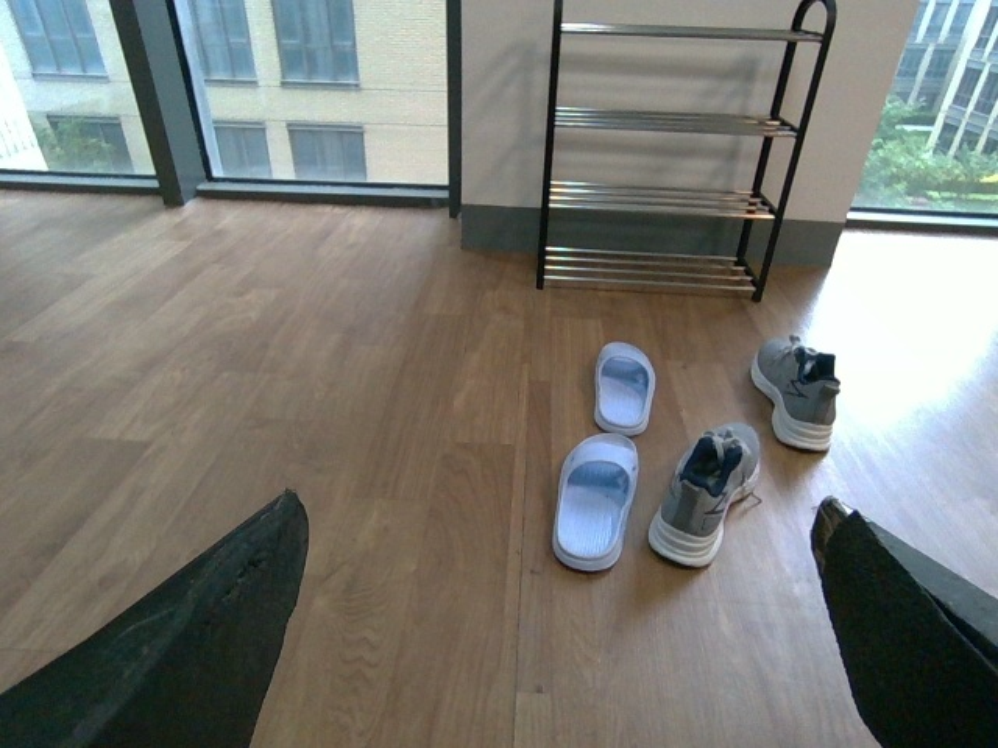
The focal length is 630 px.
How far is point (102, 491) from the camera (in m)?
0.839
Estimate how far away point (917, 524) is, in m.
0.811
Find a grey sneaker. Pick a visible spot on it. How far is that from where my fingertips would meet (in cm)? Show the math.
Where the fingertips would meet: pixel (552, 513), depth ≈ 10.2 cm
Grey sneaker: pixel (714, 476), depth ≈ 74.9 cm
Forward = object depth − fingertip depth = 74.9 − 10.2 = 64.7 cm
Right of the fingertips ≈ 25.2 cm
Down from the fingertips ≈ 9.1 cm
Straight-line distance = √(forward² + right² + down²) = √(64.7² + 25.2² + 9.1²) = 70.0 cm
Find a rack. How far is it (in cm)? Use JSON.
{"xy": [563, 265], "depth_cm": 151.7}
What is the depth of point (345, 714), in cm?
59.4
